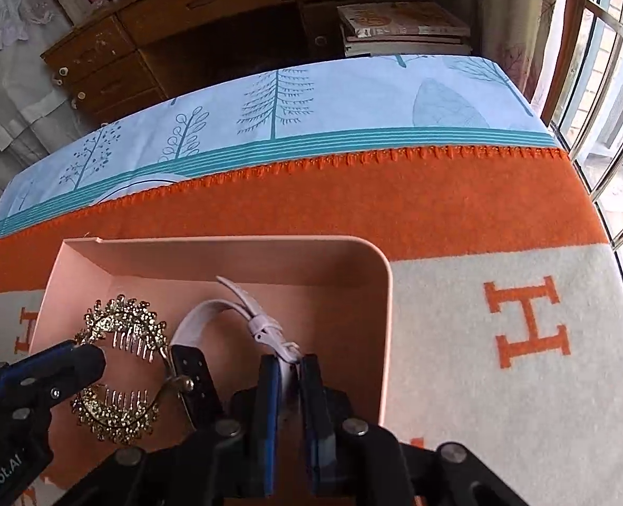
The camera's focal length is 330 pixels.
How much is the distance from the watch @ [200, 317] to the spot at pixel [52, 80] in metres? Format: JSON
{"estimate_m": 1.281}

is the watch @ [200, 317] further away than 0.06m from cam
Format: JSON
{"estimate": true}

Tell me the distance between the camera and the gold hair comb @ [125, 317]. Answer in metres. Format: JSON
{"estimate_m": 0.136}

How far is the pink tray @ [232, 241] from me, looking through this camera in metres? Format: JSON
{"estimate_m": 0.128}

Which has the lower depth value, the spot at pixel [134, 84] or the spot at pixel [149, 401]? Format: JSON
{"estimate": "spot at pixel [149, 401]"}

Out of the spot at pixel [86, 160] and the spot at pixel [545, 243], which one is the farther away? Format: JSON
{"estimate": "spot at pixel [86, 160]"}

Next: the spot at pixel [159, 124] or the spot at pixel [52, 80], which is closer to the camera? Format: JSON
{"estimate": "spot at pixel [159, 124]"}

